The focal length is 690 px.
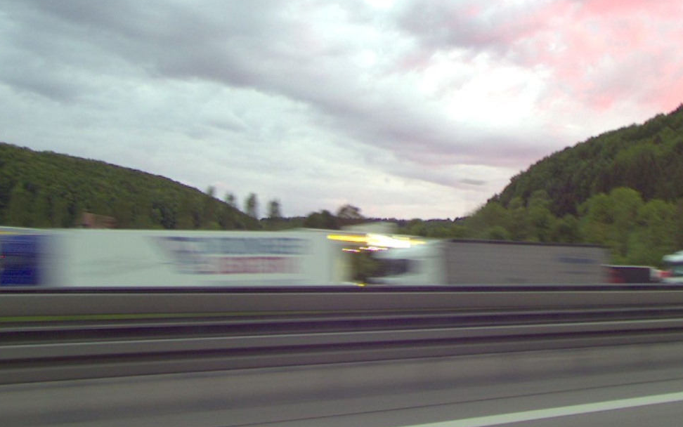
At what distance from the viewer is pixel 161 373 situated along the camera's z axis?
21.1 feet

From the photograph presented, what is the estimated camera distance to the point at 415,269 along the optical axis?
3799cm

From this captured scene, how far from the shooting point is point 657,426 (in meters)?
6.39

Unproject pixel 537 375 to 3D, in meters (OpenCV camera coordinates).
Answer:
(2.81, 2.22, 9.59)

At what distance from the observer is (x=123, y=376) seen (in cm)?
628

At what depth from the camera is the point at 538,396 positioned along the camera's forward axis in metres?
8.02

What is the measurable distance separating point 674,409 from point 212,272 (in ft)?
91.4

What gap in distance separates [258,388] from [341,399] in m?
1.17

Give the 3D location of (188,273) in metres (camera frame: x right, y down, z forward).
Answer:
(-7.11, 2.74, 32.93)

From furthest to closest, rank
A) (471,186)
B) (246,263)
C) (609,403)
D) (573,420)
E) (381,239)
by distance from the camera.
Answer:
(381,239) → (471,186) → (246,263) → (609,403) → (573,420)

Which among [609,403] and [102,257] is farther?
[102,257]

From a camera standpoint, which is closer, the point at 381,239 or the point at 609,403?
the point at 609,403

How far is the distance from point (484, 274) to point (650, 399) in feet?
108

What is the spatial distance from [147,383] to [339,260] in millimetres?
29634

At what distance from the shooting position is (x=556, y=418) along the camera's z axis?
6.76 m

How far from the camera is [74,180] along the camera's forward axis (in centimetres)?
3102

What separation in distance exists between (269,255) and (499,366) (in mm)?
25350

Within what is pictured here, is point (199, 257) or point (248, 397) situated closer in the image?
point (248, 397)

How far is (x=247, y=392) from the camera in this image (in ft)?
26.7

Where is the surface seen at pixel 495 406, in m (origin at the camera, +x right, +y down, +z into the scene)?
(1.69, 2.02, 7.34)

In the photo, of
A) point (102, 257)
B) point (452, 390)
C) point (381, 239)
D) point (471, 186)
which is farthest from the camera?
point (381, 239)

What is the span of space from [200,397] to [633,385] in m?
5.49

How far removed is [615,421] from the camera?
6648mm
